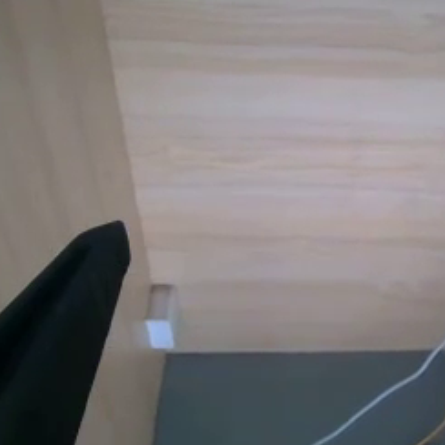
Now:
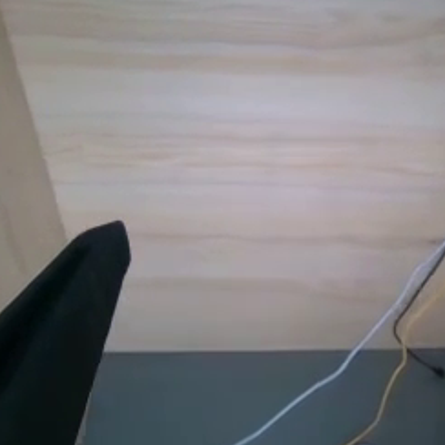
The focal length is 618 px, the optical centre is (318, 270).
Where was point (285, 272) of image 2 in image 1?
[356, 274]
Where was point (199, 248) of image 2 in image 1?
[274, 251]
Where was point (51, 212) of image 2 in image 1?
[134, 214]
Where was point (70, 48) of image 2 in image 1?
[167, 52]
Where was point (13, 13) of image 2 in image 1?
[115, 18]
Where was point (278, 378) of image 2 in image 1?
[342, 379]
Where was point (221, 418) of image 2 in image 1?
[289, 420]
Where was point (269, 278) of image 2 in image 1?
[339, 279]
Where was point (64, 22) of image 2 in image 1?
[164, 27]
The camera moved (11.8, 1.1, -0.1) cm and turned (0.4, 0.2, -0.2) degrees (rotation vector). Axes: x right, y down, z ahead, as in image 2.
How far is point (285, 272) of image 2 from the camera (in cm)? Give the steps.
In image 1: (356, 274)
Lens distortion: small
Corrected for the turn = (356, 274) rotated by (-0.4, -0.2, 0.2) degrees = (354, 278)
Parallax in x = 354 - 285 = 69 px
Pixels from centre = 354 - 318 = 36 px
Depth = (focal length * move right - pixels from centre * move ahead) / parallax = (618 * 11.8 - 36 * (-0.1)) / 69 = (7292.4 - (-3.6)) / 69 = 7296 / 69 = 105.7 cm
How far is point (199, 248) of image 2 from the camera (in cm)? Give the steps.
In image 1: (274, 251)
Lens distortion: small
Corrected for the turn = (274, 251) rotated by (-0.4, -0.2, 0.2) degrees = (272, 255)
Parallax in x = 272 - 199 = 73 px
Pixels from centre = 272 - 318 = -46 px
Depth = (focal length * move right - pixels from centre * move ahead) / parallax = (618 * 11.8 - (-46) * (-0.1)) / 73 = (7292.4 - 4.6) / 73 = 7287.8 / 73 = 99.8 cm
